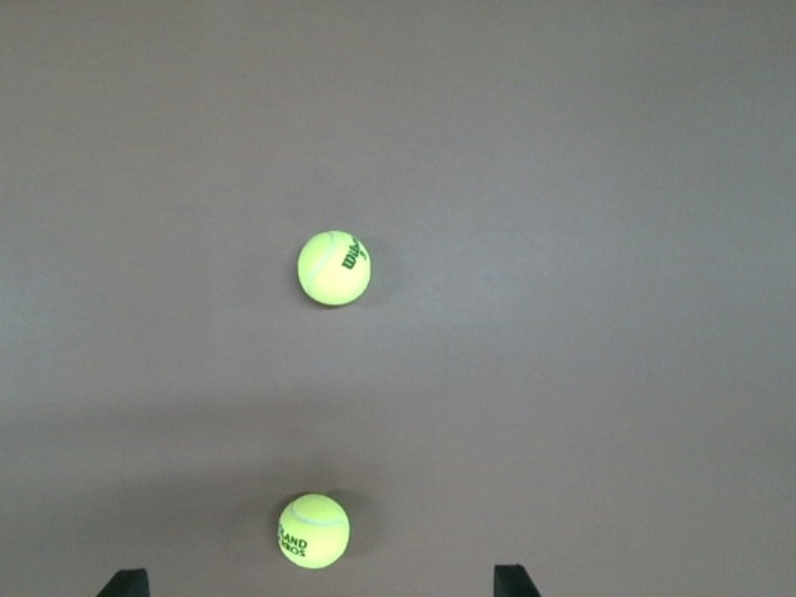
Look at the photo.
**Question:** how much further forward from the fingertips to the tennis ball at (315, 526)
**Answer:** 35.3 cm

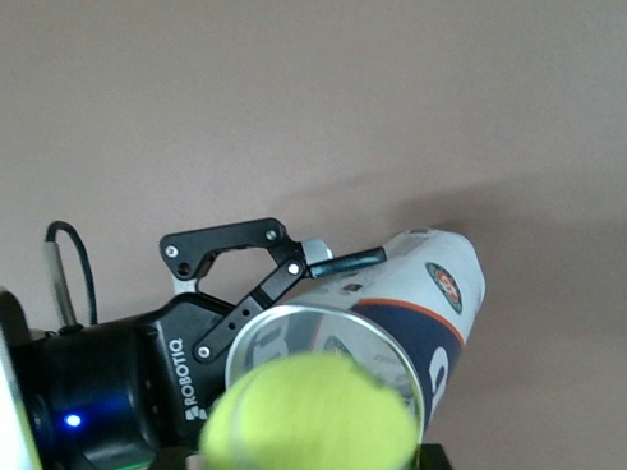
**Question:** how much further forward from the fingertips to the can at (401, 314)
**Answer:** 2.3 cm

